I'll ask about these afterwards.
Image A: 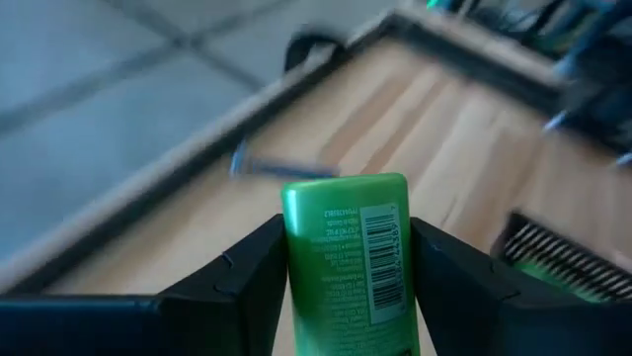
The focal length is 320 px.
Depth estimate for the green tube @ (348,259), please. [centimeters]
The green tube @ (348,259) sits about 8.1 cm away.
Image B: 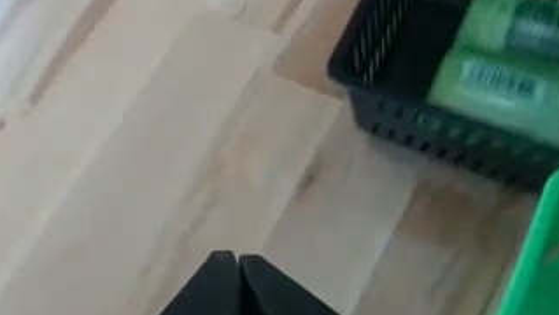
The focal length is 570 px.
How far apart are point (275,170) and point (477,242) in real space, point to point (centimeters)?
Straight line: 8.6 cm.
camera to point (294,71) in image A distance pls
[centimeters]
The camera is 44.7 cm from point (294,71) in image A.
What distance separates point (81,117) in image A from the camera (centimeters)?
It's about 143.8 cm away.
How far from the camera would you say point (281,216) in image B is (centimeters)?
Around 24.6 cm.
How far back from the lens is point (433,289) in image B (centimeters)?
I'd say 23.2 cm.
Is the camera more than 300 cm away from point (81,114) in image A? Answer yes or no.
No
